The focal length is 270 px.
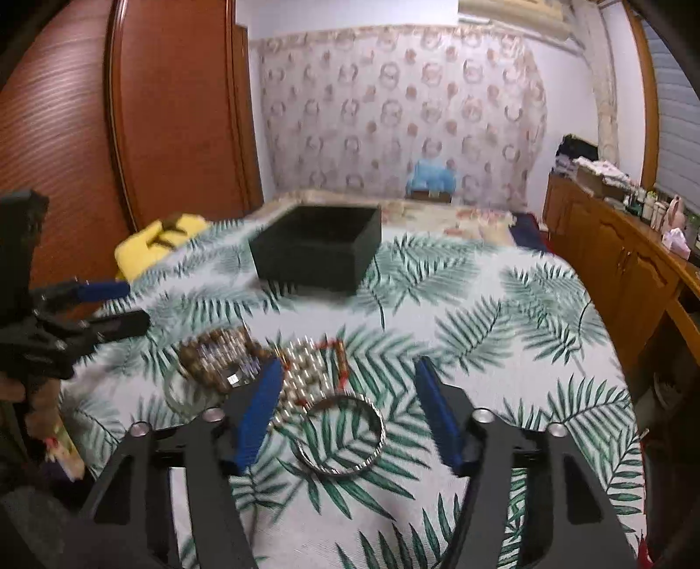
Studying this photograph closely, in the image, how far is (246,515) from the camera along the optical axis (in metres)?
0.117

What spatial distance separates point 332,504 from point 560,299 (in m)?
0.325

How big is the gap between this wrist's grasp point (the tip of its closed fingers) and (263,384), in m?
0.048

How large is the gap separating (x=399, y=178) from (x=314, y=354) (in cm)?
209.6

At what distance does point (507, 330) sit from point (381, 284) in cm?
14.8

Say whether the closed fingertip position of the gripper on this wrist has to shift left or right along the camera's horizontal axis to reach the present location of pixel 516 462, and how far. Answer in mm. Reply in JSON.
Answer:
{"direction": "right", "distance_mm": 50}

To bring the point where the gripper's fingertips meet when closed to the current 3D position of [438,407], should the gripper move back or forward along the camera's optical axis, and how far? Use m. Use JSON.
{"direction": "back", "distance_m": 0.046}

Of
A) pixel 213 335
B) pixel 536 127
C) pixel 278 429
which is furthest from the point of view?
pixel 536 127

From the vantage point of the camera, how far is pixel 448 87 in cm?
145.9

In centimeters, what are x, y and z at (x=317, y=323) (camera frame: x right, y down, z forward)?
(-3.0, 2.8, 26.1)

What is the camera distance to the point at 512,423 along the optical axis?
0.509ft

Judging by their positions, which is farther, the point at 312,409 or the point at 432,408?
the point at 312,409

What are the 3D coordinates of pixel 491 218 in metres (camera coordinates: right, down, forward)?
(0.736, -0.398, 1.210)

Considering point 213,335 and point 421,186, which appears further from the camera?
point 421,186

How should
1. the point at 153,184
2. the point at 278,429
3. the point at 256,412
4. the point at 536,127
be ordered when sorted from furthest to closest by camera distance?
1. the point at 536,127
2. the point at 153,184
3. the point at 278,429
4. the point at 256,412

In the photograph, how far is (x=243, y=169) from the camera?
4.252 ft

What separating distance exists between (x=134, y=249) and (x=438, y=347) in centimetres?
76.8

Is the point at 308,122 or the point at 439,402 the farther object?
the point at 308,122

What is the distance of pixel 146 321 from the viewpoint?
138 mm

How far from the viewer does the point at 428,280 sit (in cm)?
30.7

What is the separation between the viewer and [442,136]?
172.0 centimetres

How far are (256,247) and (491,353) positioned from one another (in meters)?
0.268

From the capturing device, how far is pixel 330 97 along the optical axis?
1.720 meters

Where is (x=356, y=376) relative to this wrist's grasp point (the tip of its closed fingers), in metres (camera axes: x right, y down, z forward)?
(0.005, 0.028, 0.079)

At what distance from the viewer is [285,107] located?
6.022ft

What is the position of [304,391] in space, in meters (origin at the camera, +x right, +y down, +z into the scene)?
(-0.033, 0.071, 0.190)

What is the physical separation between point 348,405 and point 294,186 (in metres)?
2.400
